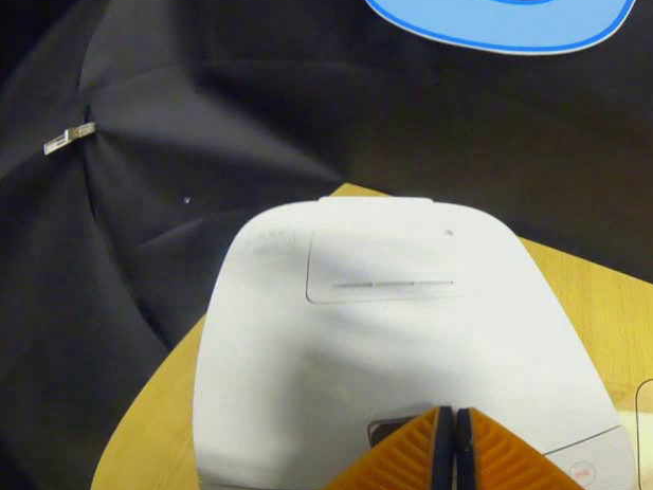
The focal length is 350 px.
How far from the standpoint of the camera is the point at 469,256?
23.4cm

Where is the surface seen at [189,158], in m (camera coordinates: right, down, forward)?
(-0.268, -0.179, 0.583)

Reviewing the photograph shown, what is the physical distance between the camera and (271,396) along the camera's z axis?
16.3 centimetres

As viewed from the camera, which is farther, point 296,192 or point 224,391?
point 296,192

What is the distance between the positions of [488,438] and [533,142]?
38.2 cm

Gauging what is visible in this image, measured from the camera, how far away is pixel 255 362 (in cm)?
18.1

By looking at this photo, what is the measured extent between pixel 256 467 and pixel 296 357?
0.074 meters

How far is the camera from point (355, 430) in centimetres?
14.2

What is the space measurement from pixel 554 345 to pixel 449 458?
119mm

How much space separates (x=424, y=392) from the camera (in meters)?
0.152

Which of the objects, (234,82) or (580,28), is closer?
(580,28)

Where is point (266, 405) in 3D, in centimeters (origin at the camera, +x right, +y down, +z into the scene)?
(-3.8, 9.1, 15.9)

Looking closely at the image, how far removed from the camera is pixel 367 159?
51.4cm

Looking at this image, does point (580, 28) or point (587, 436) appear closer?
point (587, 436)

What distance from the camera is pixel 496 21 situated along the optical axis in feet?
0.800

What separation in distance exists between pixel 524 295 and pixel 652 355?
37.2 cm

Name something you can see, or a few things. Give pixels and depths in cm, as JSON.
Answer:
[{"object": "white rounded-lid plastic rice cooker", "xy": [382, 326], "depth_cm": 19.1}]

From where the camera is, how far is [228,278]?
24.1 cm
